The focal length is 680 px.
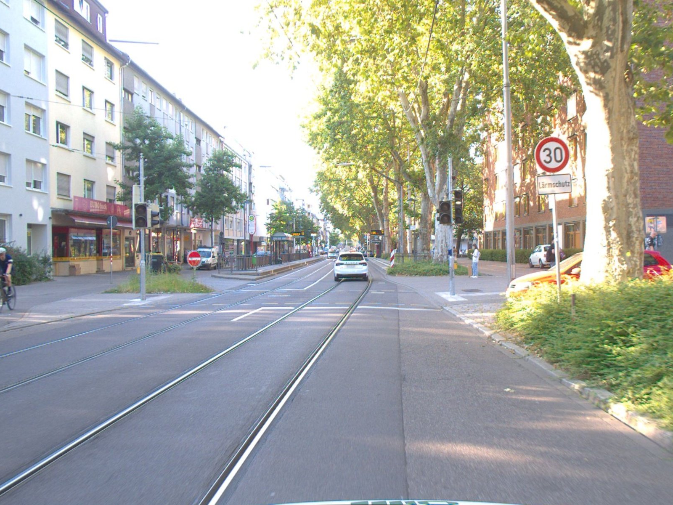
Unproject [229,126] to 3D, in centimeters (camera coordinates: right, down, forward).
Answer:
(-337, -378, 2150)

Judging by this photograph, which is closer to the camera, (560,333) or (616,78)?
(560,333)

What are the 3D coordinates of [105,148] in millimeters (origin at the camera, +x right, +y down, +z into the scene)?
(-15778, -6808, 47319)

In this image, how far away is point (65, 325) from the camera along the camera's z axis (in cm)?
1565

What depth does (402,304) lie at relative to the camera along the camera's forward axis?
65.1ft

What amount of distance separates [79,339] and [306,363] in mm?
5346

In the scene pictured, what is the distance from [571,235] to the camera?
50042 mm

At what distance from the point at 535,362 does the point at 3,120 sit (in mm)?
32063

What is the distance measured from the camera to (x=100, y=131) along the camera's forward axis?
1827 inches

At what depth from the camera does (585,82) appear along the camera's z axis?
41.0ft

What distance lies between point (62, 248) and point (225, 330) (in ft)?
107

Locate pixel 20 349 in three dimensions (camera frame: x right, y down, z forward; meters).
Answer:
(-5.29, 1.55, 11.67)

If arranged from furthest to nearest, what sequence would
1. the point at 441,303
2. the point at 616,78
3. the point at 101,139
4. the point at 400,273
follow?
1. the point at 101,139
2. the point at 400,273
3. the point at 441,303
4. the point at 616,78

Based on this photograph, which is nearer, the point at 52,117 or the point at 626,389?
the point at 626,389

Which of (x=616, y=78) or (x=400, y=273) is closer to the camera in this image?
(x=616, y=78)

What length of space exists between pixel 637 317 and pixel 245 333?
23.6 ft

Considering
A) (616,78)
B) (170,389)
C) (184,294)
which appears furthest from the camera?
(184,294)

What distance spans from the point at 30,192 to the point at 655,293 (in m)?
34.3

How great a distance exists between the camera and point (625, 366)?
7.49 m

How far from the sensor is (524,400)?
23.1ft

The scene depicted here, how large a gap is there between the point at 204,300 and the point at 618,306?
15.6 m

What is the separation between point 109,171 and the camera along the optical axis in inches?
1896

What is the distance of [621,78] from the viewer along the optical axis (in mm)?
12238
